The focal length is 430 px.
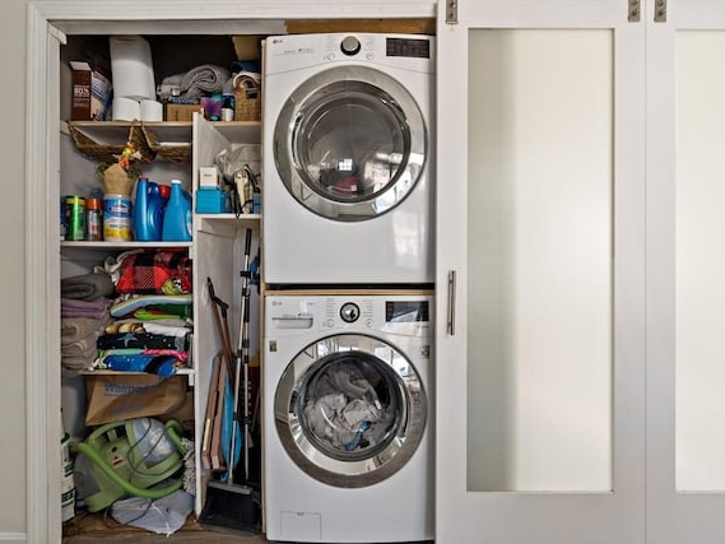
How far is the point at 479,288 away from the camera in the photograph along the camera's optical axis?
1577 mm

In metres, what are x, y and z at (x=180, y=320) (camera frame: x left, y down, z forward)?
(0.78, 0.21, 1.80)

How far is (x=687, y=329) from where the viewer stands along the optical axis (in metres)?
1.59

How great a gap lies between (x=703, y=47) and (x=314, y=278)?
5.41 ft

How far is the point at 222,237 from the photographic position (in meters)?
2.04

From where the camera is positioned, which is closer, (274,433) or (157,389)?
(274,433)

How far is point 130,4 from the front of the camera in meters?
1.54

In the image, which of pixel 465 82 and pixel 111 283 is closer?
pixel 465 82

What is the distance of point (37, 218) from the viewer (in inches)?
60.2

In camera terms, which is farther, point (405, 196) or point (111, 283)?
point (111, 283)

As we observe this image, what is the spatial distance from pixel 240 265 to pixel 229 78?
3.04 ft

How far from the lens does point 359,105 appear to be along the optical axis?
1642mm

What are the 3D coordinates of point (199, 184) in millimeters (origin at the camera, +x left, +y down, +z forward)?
(672, -361, 1739)

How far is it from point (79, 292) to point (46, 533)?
0.91 metres

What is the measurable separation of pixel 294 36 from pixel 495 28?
735 mm

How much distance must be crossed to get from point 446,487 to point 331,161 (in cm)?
127

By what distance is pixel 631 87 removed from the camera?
155cm

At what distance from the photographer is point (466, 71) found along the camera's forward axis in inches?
60.4

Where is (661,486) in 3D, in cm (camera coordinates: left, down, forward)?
(-107, 77, 156)

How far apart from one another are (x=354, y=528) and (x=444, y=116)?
154 centimetres

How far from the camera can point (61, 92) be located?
185cm
